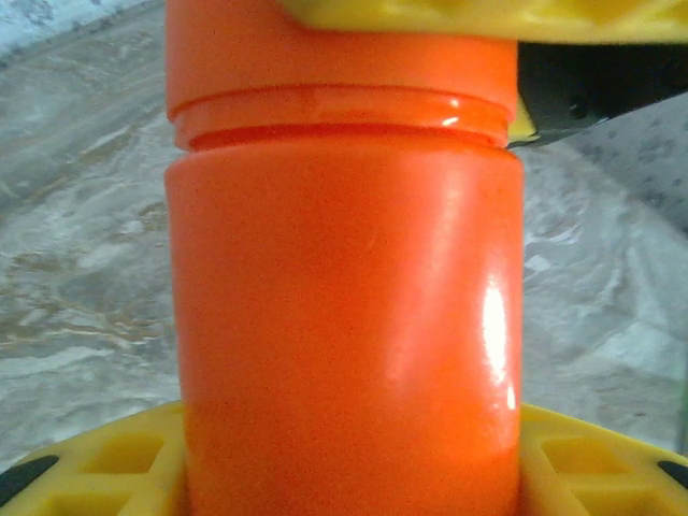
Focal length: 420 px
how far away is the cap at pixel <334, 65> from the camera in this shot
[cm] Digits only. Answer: 4.7
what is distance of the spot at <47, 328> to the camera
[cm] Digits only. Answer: 29.0
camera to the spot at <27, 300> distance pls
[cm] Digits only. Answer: 29.4
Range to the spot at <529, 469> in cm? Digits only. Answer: 6.0
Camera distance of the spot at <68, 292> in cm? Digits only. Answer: 30.4
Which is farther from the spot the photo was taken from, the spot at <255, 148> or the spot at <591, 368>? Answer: spot at <591, 368>
